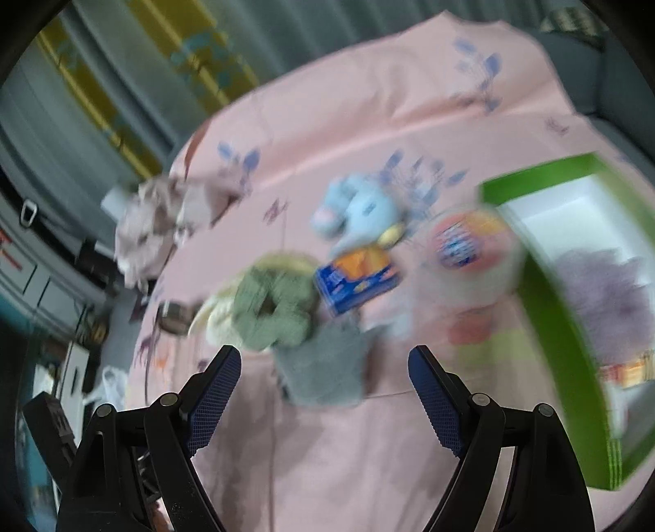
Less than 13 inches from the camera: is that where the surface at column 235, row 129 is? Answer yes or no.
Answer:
no
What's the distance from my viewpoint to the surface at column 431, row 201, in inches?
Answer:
approximately 11.4 inches
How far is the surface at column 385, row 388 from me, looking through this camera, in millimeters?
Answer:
approximately 199 millimeters
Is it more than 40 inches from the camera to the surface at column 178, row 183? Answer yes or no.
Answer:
no
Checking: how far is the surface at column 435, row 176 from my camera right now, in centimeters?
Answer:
approximately 30.9 centimeters
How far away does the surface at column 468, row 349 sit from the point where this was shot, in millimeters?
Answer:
approximately 184 millimeters
